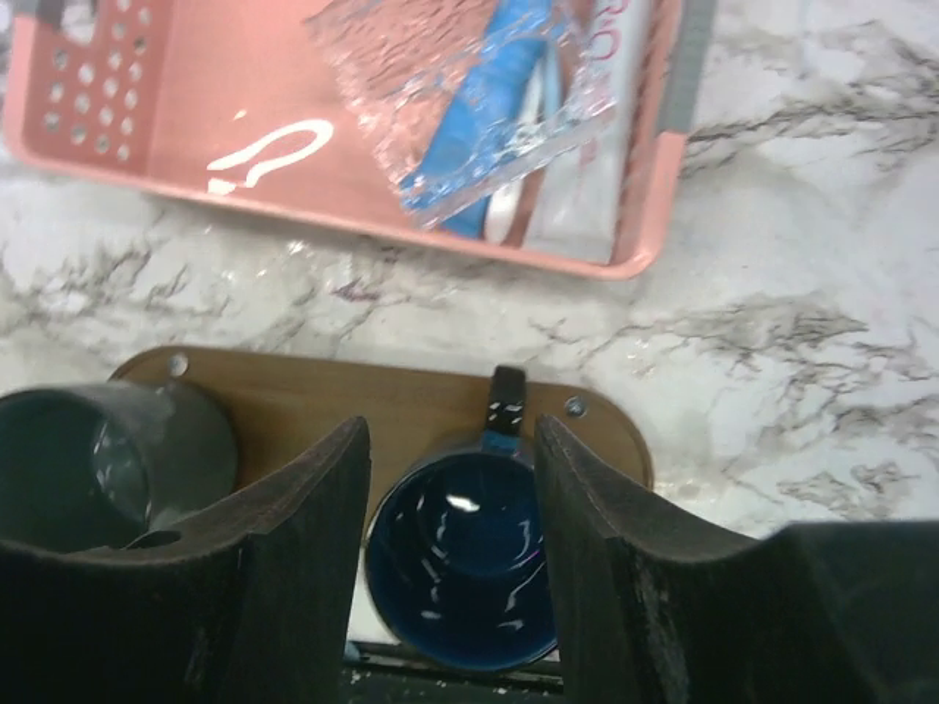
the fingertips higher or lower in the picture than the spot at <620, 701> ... Higher.
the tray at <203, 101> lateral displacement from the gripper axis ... Left 15.0 centimetres.
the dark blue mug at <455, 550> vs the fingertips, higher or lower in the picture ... Lower.
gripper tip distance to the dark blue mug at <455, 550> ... 16.0 centimetres.
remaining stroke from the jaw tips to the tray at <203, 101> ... 24.5 centimetres.
